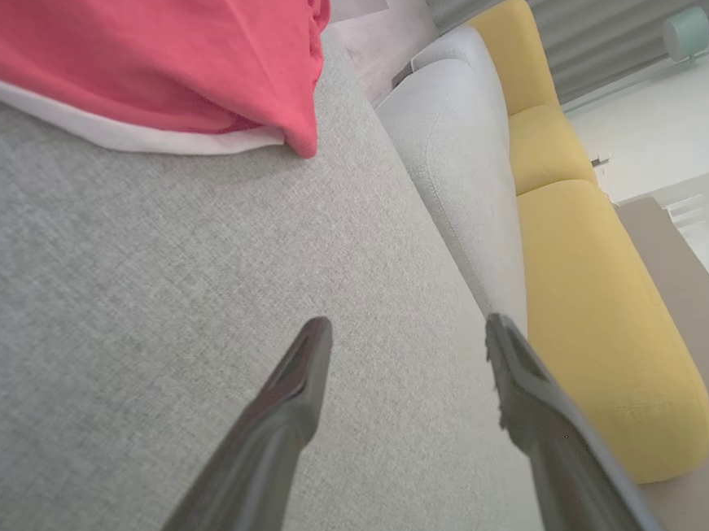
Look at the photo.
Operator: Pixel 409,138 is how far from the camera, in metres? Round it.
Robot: The camera is 0.71 metres from pixel 409,138.
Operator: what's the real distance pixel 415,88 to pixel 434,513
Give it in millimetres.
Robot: Looks like 1155 millimetres.
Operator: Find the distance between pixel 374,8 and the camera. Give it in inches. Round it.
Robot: The camera is 74 inches from pixel 374,8.
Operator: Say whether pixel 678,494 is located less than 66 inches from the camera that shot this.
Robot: Yes
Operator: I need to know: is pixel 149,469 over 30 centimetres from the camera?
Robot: No
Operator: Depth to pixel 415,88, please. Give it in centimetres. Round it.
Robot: The camera is 117 centimetres from pixel 415,88.
